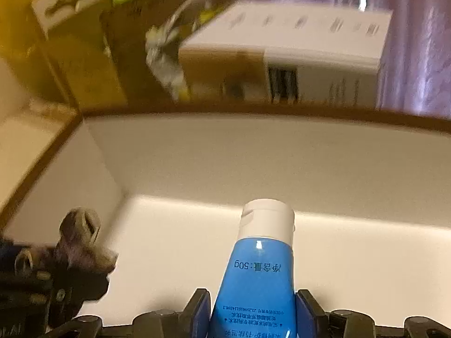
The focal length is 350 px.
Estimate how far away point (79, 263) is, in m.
0.16
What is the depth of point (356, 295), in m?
0.26
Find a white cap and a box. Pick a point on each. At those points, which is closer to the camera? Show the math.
White cap: pixel (270, 218), depth ~ 15.0 cm
Box: pixel (259, 52), depth ~ 26.3 cm
Compare the depths: 15.0 < 26.3
Closer to the camera: white cap
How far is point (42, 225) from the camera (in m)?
0.25
